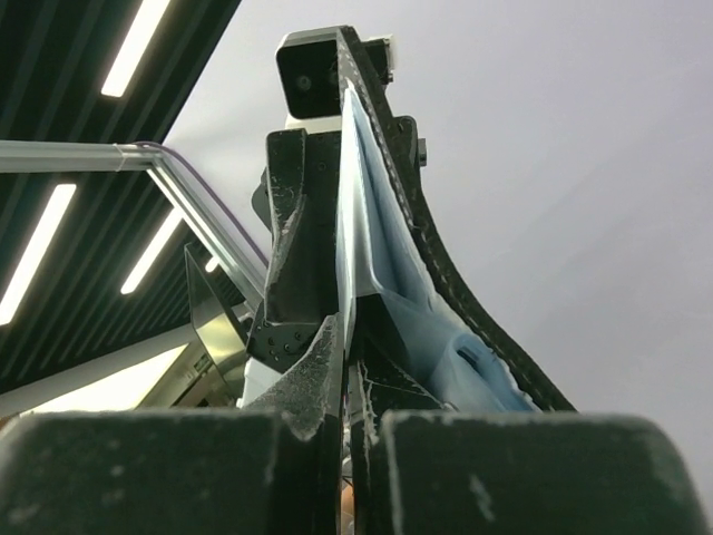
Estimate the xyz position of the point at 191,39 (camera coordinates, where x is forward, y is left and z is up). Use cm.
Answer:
(216.6, 75.0, 103.2)

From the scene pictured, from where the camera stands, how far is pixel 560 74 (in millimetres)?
528

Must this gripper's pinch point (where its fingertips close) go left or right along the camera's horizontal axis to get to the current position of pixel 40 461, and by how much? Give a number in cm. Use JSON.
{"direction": "left", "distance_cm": 1.8}

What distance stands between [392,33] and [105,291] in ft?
10.739

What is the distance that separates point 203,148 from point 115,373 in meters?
3.826

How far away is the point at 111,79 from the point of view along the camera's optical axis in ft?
6.455

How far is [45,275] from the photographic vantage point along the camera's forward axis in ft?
8.946

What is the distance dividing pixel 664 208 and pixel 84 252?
9.957 ft

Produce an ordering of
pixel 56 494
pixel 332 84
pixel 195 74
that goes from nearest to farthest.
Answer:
pixel 56 494, pixel 332 84, pixel 195 74

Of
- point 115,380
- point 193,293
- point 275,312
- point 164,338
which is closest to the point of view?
point 275,312

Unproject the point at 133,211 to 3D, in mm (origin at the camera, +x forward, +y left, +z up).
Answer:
(2866, 1340, 337)

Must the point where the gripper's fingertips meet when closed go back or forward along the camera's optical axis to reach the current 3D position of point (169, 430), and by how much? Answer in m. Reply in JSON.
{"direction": "back", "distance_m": 0.116}

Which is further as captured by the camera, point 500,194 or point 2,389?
point 2,389

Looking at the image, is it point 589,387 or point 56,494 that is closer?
point 56,494

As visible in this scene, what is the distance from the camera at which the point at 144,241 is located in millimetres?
3180

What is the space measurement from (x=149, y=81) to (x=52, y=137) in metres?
0.480

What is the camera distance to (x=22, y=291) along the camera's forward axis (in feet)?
8.621

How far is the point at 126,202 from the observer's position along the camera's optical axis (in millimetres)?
2765

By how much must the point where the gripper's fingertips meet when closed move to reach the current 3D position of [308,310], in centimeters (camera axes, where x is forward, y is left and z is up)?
(3.9, 1.6, 0.1)

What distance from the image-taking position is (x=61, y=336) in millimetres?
3331

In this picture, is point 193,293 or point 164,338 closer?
point 193,293

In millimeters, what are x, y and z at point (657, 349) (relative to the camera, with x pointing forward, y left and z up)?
(541, -339, -92)

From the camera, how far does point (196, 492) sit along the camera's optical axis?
0.102 feet

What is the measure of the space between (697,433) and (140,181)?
2.794m

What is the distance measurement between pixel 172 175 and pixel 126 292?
10.050ft

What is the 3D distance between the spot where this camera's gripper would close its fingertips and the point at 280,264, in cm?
3.7

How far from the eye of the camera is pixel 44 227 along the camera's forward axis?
7.778ft
